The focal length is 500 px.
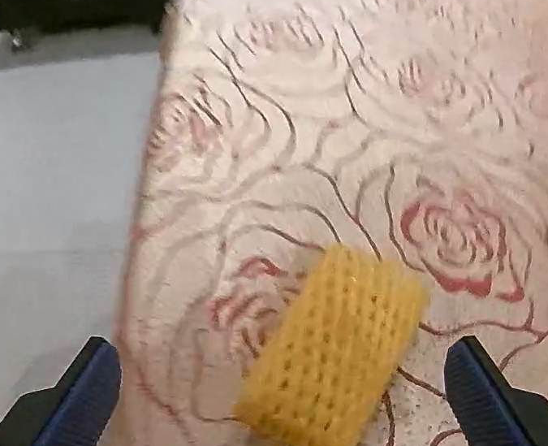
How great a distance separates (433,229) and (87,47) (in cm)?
124.5

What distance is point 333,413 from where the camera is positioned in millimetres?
154

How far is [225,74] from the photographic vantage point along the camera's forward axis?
33.2 cm

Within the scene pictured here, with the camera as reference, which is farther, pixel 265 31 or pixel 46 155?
pixel 46 155

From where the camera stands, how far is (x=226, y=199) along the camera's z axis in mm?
246

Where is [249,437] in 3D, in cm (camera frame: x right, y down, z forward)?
(-0.9, 7.5, 16.4)

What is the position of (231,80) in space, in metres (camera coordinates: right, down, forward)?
(-0.028, -0.094, 0.325)

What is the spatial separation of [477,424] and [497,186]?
19.1 cm

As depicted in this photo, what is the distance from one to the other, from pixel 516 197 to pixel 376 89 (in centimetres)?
12.0

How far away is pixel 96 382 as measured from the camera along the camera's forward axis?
9.8cm

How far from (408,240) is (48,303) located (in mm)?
614

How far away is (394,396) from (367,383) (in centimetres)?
1.9

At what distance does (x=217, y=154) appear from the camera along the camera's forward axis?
27.0 cm

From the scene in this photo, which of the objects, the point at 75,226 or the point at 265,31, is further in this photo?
the point at 75,226

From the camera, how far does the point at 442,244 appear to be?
22.7 centimetres

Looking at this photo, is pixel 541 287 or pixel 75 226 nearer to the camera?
pixel 541 287

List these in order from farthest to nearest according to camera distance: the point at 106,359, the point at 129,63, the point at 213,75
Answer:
the point at 129,63, the point at 213,75, the point at 106,359

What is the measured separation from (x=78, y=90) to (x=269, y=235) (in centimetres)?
101.4

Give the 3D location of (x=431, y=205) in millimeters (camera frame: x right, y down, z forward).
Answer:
(79, -9, 245)

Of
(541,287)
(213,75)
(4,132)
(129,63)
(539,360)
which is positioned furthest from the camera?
(129,63)

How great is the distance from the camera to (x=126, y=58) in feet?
3.85

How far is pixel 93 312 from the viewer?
2.223 ft

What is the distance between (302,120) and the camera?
0.29 meters
